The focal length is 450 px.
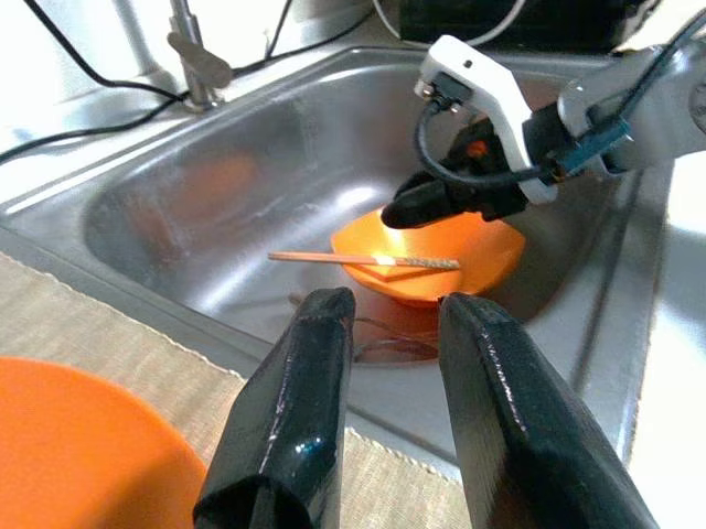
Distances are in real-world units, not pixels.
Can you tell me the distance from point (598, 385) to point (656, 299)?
0.071 meters

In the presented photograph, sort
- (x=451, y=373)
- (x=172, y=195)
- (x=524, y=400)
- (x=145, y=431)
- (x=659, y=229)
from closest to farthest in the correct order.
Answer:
(x=524, y=400) → (x=451, y=373) → (x=145, y=431) → (x=659, y=229) → (x=172, y=195)

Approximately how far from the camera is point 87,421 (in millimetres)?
170

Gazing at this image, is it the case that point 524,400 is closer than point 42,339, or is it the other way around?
point 524,400

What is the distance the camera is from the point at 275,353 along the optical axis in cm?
7.4

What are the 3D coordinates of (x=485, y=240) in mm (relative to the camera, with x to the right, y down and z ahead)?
(144, -28, 488)

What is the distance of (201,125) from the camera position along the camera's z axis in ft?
1.481

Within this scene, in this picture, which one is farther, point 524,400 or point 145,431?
point 145,431

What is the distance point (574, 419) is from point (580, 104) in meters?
0.230

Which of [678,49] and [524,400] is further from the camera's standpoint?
[678,49]

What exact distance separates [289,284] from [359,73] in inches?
11.46

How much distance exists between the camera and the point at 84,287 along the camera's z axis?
25.4cm

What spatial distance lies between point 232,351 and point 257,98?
380mm

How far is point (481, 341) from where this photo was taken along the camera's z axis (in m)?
0.075

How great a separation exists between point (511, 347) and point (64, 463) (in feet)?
0.546

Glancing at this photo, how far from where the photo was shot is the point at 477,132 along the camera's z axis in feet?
0.918

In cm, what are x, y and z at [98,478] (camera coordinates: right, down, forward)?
(-8.9, 7.3, 15.3)

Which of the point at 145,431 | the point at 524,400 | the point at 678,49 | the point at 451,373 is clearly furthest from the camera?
the point at 678,49

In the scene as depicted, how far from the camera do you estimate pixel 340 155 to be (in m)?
0.607

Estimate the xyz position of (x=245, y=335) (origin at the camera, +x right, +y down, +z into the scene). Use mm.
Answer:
(-53, 33, 215)

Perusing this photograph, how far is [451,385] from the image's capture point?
9.0 centimetres

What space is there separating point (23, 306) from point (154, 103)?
0.315 meters

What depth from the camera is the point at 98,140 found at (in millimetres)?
434
